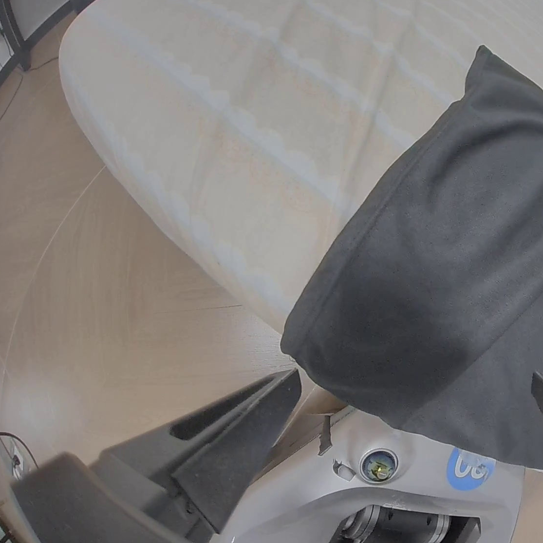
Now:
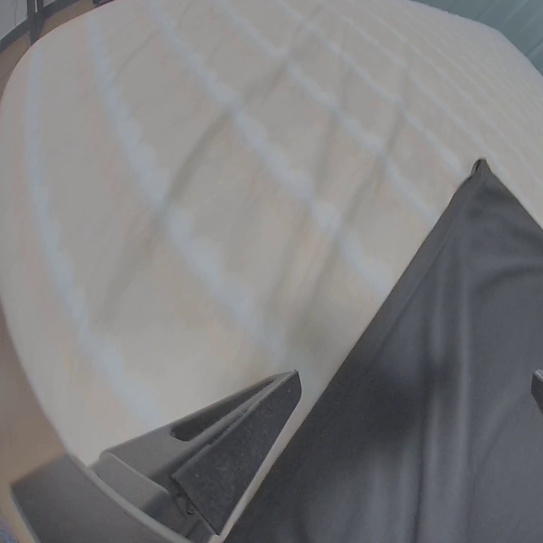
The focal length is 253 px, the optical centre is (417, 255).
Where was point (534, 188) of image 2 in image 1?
[535, 53]
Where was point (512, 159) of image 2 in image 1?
[512, 32]
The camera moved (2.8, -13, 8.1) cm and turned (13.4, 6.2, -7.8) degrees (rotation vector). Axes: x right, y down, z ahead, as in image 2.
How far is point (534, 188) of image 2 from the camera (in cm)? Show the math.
In image 1: (535, 53)
Lens distortion: too large to triangulate
Estimated depth ≈ 34.5 cm
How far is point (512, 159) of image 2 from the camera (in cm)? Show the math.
In image 1: (512, 32)
Lens distortion: too large to triangulate
Estimated depth ≈ 34.0 cm
